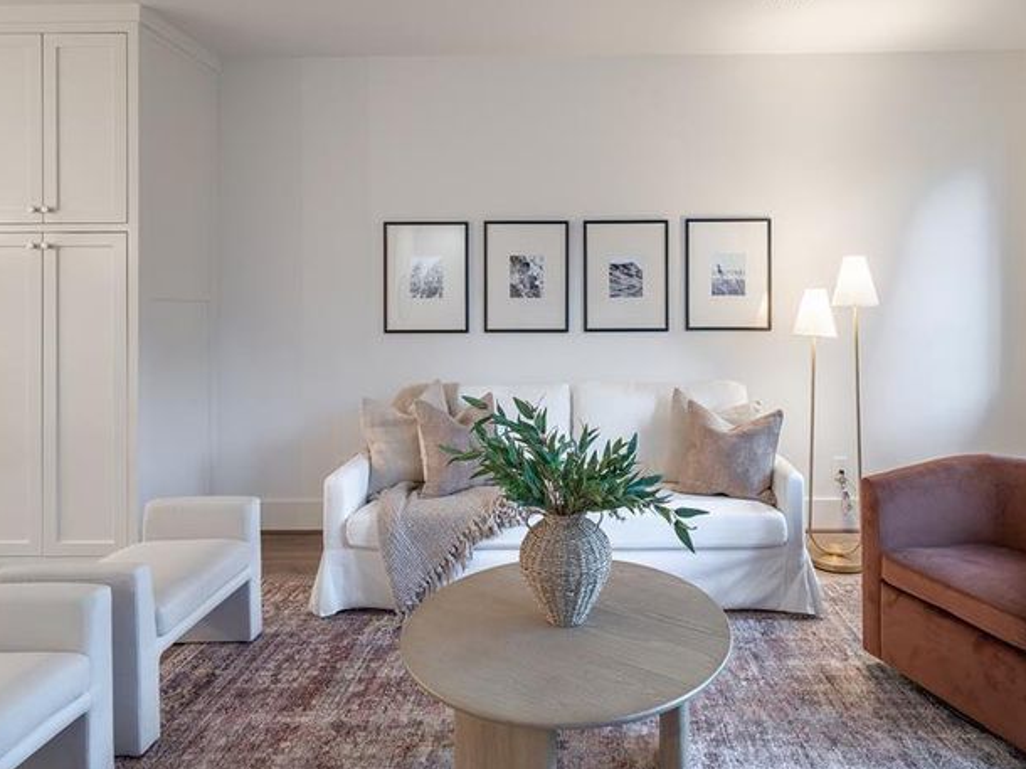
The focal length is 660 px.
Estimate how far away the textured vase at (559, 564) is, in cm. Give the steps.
Endpoints: (564, 516), (564, 627)
Real span ≈ 29.5 cm
Span in the image = 627 − 516 = 111 px
Distance = focal length × real span / span in the image = 660 × 29.5 / 111 = 175.4 cm
